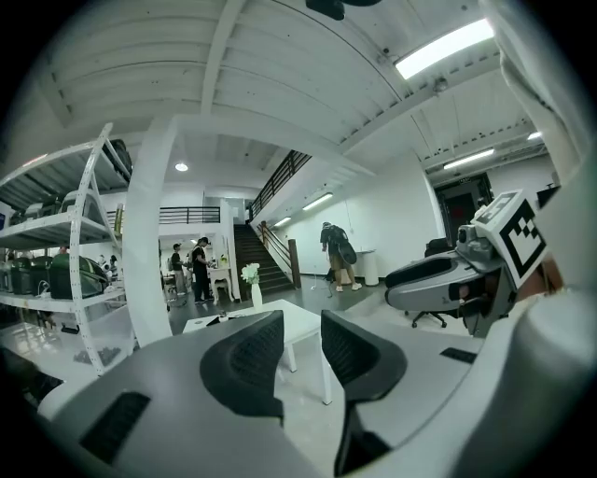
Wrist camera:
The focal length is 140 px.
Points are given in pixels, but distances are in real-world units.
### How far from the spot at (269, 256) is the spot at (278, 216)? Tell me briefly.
1.59 m

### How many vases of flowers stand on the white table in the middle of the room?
There is one vase on the table.

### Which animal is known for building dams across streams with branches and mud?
The beaver is known for building dams.

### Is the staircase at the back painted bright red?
No, it looks dark.

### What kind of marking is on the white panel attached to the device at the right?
It has a black-and-white square pattern, like a fiducial marker.

